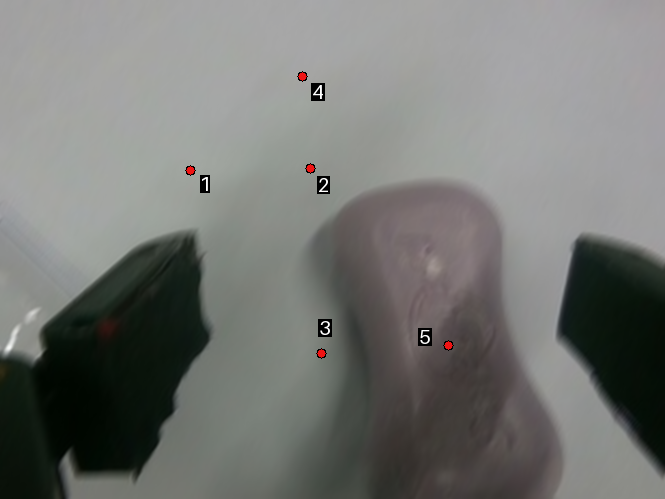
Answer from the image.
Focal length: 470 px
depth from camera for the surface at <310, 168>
169 millimetres
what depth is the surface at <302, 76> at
181 millimetres
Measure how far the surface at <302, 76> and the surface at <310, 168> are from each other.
40 millimetres
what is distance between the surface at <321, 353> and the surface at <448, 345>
45 millimetres
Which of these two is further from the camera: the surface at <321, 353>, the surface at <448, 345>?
The surface at <321, 353>
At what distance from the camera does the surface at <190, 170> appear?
170 millimetres
